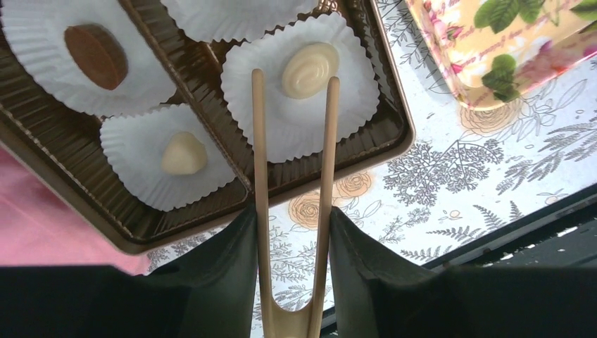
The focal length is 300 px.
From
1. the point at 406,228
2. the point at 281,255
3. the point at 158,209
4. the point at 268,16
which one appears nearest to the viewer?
the point at 268,16

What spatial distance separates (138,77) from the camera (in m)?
0.195

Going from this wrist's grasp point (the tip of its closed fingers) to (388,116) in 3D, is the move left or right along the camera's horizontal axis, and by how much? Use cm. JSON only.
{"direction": "right", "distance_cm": 5.2}

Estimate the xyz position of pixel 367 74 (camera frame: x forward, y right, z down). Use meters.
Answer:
(0.174, 0.039, -0.057)

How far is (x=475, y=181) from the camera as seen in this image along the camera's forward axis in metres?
0.230

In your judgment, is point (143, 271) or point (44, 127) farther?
point (143, 271)

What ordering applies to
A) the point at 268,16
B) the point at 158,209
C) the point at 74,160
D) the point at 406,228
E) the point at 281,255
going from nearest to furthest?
1. the point at 268,16
2. the point at 74,160
3. the point at 158,209
4. the point at 406,228
5. the point at 281,255

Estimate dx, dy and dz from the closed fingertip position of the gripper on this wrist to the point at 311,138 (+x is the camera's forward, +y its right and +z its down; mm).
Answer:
(46, 10, -41)

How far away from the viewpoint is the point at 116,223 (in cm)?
19.7

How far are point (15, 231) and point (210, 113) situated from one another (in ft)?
0.423

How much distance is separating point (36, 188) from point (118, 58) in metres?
0.089

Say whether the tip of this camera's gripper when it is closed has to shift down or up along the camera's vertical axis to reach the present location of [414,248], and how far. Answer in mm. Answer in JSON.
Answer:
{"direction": "down", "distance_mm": 49}

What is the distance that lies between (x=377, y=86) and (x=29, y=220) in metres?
0.213

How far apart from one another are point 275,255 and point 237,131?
0.139 m

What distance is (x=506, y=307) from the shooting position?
32 millimetres

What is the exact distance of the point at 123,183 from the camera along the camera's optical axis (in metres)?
0.210

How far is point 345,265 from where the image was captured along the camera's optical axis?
0.295 ft

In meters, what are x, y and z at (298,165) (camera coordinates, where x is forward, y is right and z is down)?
(0.186, -0.001, -0.004)

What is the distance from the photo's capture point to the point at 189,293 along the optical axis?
5.0cm

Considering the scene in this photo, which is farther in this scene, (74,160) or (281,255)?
(281,255)

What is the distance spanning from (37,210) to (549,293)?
0.226 m

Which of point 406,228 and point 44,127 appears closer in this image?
point 44,127

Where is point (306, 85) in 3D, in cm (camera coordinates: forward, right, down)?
(18.1, 0.4, -5.2)

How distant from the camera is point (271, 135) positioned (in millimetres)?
202

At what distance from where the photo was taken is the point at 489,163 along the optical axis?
221mm

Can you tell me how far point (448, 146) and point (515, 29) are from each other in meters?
0.079

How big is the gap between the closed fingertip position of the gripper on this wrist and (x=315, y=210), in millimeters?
101
